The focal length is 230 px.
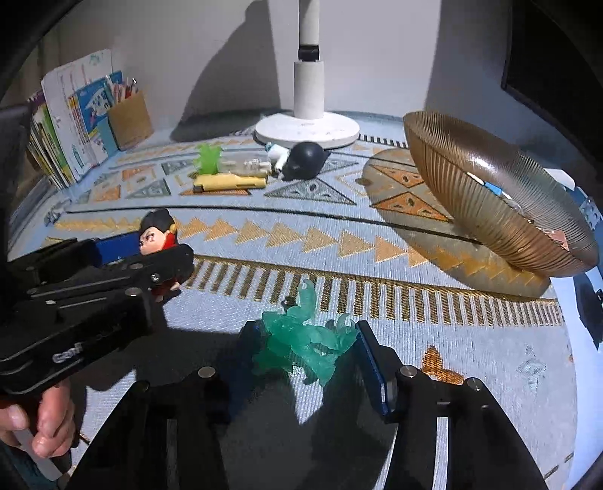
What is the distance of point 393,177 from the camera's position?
0.234 metres

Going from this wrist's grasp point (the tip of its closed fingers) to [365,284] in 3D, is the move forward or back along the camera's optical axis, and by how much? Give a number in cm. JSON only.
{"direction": "forward", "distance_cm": 1.9}

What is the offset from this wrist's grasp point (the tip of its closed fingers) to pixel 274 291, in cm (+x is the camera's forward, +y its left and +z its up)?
(1.7, 2.0, 2.1)

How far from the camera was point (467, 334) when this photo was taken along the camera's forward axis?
0.400 ft

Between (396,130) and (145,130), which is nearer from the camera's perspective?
(396,130)

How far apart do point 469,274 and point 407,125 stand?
13.5 centimetres

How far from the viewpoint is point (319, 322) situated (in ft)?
0.433

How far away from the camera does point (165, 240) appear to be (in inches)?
5.24

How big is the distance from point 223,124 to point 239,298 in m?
0.379

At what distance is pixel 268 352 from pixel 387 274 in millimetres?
94

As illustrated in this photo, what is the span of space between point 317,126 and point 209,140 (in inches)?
6.89

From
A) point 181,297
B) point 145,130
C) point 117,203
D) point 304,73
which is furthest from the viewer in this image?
point 145,130

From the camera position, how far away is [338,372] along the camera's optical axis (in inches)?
4.49

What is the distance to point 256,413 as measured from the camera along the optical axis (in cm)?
10.0

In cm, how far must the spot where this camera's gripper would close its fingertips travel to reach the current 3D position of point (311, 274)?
4.0

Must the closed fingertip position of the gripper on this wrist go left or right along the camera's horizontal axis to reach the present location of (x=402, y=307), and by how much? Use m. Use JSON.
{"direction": "right", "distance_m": 0.062}

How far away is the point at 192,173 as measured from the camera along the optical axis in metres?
0.247

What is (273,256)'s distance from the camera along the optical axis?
0.164 metres

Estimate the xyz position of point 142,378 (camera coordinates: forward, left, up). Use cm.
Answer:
(10.5, 10.0, -6.9)

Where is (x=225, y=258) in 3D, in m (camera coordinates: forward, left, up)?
(0.162, 0.057, 0.006)

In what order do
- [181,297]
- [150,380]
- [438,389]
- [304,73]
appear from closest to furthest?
[438,389] < [150,380] < [181,297] < [304,73]

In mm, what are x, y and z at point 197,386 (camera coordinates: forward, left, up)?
(67, 37, -41)

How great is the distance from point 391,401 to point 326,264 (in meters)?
0.106

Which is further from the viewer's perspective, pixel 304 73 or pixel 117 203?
pixel 304 73

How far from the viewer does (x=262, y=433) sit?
0.307ft

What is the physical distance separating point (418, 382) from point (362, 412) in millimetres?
48

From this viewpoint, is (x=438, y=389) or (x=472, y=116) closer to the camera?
(x=438, y=389)
